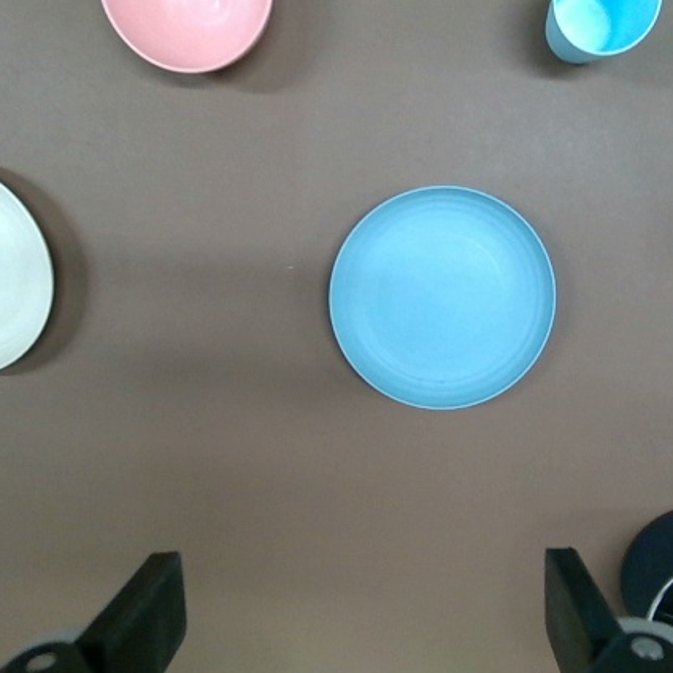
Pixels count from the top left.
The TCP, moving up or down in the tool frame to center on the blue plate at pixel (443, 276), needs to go 6.5 centimetres up.
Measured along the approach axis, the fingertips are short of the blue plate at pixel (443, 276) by 40.4 centimetres.
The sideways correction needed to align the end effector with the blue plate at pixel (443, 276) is 4.8 centimetres to the right.
